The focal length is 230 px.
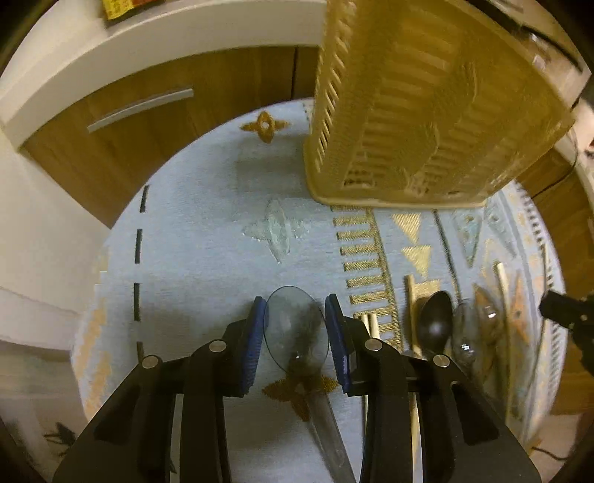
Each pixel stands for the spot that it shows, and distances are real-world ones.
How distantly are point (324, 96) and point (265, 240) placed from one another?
0.308 feet

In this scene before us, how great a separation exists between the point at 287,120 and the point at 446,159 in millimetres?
139

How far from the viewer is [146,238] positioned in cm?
14.1

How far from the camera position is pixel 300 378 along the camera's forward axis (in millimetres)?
120

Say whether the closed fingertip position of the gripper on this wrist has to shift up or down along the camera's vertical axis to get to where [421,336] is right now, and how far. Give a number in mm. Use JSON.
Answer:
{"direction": "down", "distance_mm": 21}

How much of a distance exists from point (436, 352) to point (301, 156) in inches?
6.87

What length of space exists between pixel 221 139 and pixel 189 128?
8.9 centimetres

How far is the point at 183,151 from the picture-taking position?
16.8cm

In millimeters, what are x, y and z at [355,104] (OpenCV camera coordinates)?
(24, -59, 80)

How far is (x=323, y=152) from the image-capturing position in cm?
12.0

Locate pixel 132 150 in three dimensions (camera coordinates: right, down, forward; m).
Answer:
(-0.215, -0.125, 0.221)

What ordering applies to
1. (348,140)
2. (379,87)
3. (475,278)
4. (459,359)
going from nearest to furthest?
(379,87) → (348,140) → (459,359) → (475,278)

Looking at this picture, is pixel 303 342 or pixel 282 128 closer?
pixel 303 342

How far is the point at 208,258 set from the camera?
14.0 centimetres

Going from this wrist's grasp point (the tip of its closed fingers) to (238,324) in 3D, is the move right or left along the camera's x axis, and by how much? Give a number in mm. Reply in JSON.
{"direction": "left", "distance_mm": 26}

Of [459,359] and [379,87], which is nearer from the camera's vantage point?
[379,87]

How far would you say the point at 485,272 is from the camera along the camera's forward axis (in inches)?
5.89

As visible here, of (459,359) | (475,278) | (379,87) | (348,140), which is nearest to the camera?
(379,87)

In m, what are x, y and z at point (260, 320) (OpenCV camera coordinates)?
(-0.018, 0.036, 0.106)

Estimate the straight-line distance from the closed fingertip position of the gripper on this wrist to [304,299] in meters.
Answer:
0.008

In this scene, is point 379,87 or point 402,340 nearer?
point 379,87

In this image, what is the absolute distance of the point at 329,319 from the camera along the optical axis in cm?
10.9

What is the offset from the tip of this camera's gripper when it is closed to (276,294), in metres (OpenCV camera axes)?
(-0.013, -0.006, 0.005)

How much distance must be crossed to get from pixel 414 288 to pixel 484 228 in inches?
4.40

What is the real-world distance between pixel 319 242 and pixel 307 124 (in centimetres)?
11.3

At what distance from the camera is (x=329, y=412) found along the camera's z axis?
0.370 feet

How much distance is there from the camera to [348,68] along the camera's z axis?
65mm
